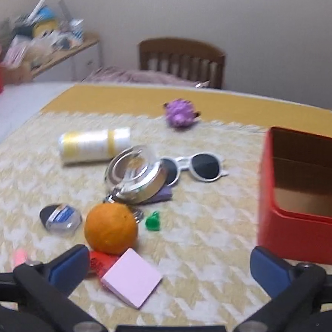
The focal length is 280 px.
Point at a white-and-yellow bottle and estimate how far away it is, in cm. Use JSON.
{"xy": [93, 145], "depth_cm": 38.5}
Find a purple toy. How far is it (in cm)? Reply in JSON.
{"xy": [179, 112], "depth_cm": 47.2}
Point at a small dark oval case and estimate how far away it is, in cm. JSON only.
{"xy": [61, 218], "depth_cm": 29.7}
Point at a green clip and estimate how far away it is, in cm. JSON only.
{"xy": [153, 222], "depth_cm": 30.3}
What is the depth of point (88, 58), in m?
1.135
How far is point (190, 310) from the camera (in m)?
0.231
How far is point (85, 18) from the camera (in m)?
1.163
